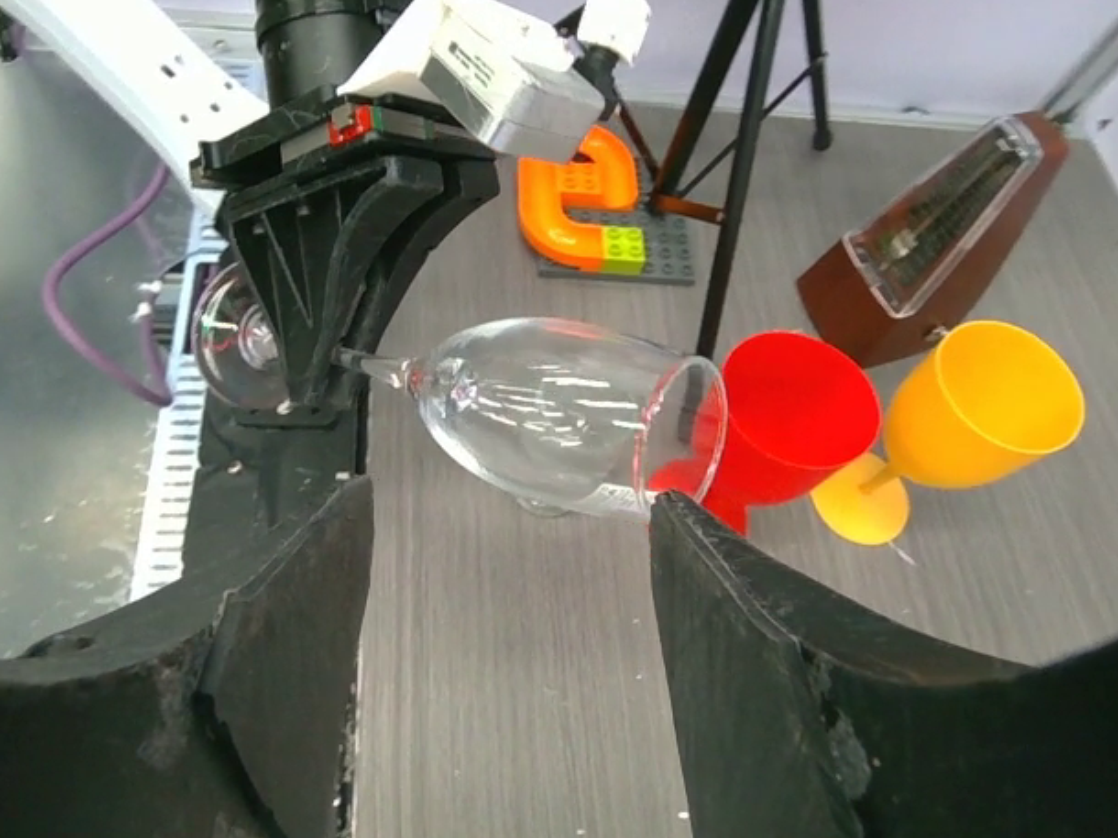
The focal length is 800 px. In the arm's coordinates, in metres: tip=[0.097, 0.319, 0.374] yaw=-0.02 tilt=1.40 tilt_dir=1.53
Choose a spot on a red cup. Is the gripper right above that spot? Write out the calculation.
Red cup: pixel (805, 415)
Spot straight below the gripper: (428, 740)
Offset right in the image ≈ 0.202 m
Offset up in the image ≈ 0.166 m
Image right, in the arm's axes = (cos(yaw), sin(yaw)) = (cos(-0.02), sin(-0.02)) = (1.000, -0.020)
Image up, in the arm's axes = (-sin(yaw), cos(yaw)) = (0.020, 1.000)
Move = offset right × image right + offset up × image up = 0.202 × (1.000, -0.020) + 0.166 × (0.020, 1.000) = (0.205, 0.162) m
Goal = tip + move = (0.097, 0.319) + (0.205, 0.162) = (0.302, 0.481) m
Length of the move = √(0.205² + 0.162²) = 0.261 m
Lined up (within 0.02 m)? 0.261 ≥ 0.02, so no
